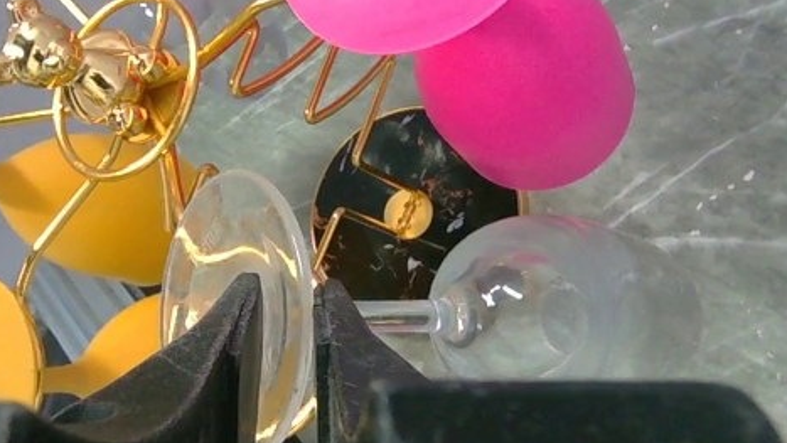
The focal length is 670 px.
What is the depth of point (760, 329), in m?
0.366
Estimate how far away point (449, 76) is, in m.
0.228
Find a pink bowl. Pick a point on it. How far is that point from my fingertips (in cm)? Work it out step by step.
Where the fingertips would meet: pixel (303, 285), depth: about 14.9 cm
Pink bowl: pixel (528, 93), depth: about 22.2 cm
Ahead = object depth - fingertip depth = 22.2 - 14.9 = 7.3 cm
Right of the fingertips: about 7.4 cm
Down from the fingertips: about -5.6 cm
Straight-line distance = sqrt(ahead^2 + right^2 + down^2) = sqrt(7.3^2 + 7.4^2 + (-5.6)^2) = 11.8 cm
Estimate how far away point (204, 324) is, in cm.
11.1
